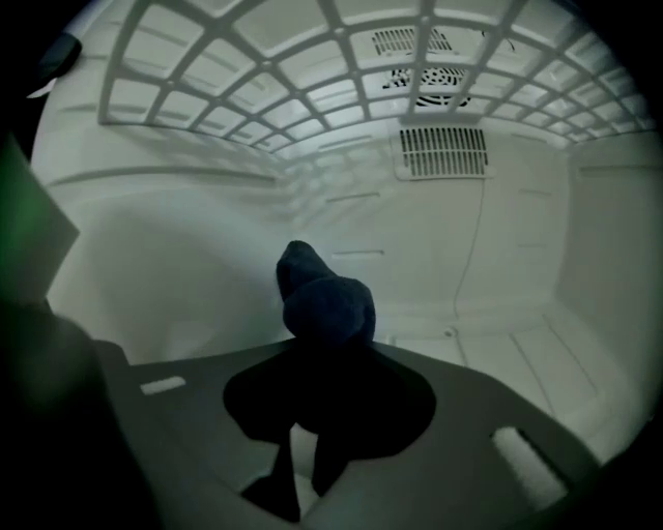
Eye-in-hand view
What distance separates the vent near <443, 153> from the camera?
Answer:
approx. 11.4 cm
What's the camera depth reading for point <191, 276>?
Answer:
approx. 7.6 cm
Point <379, 322> is how far from the vent near <443, 153>?
Answer:
approx. 19.0 cm
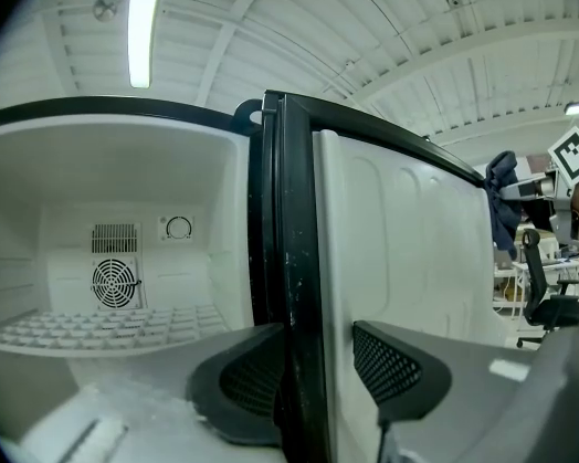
What distance separates point <420, 323> from the camera?
Answer:
approx. 12.5 cm
What's the camera depth reading for point <340, 233>?
Answer:
approx. 10.7 cm
Point <420, 323> is how far from point <375, 282>?
Answer:
approx. 7.9 cm
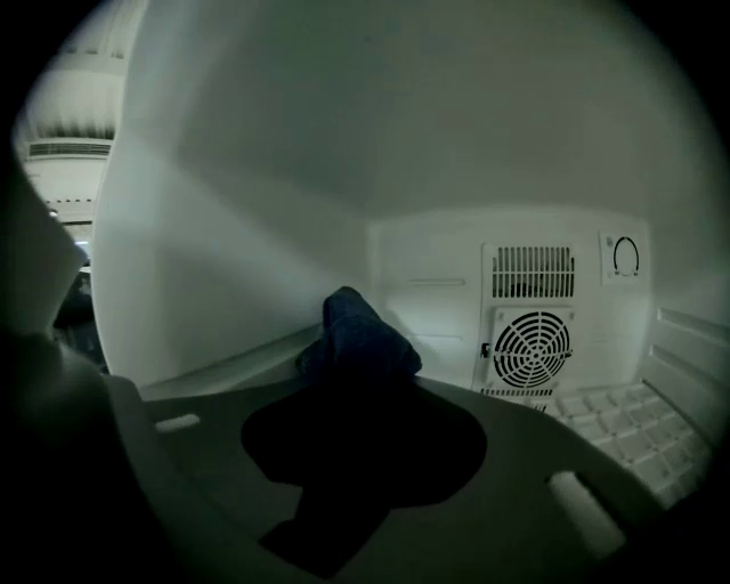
What distance separates point <397, 281> from the camera?
Answer:
approx. 18.2 cm
What's the camera depth reading for point <414, 259>?
Answer:
approx. 17.1 cm
Point <497, 345> is how far from point <414, 259>?
Answer:
approx. 11.9 cm
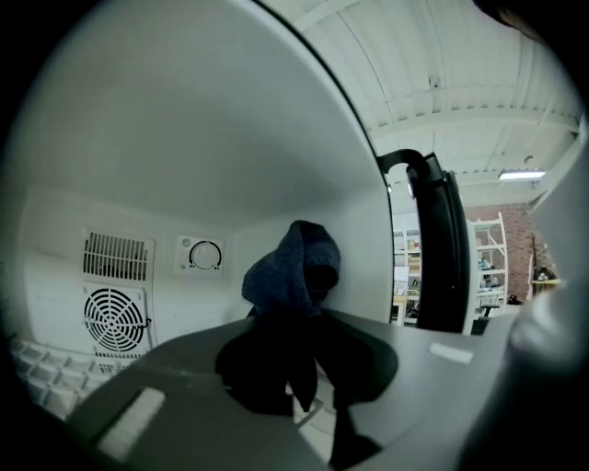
What distance separates the dial near <204, 256> from the camera?
Answer:
approx. 17.2 cm
What's the camera depth reading for point <278, 155>?
Answer:
approx. 6.3 cm
The dial near <204, 256> is how far from point <412, 212>?
Answer:
approx. 385.4 cm
